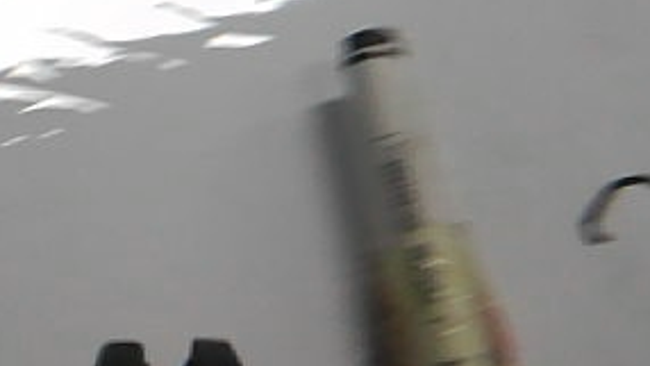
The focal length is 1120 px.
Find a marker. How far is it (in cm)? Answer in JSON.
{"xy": [448, 342], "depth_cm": 23.5}
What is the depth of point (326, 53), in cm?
28.2
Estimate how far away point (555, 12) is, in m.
0.30
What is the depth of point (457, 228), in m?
0.27
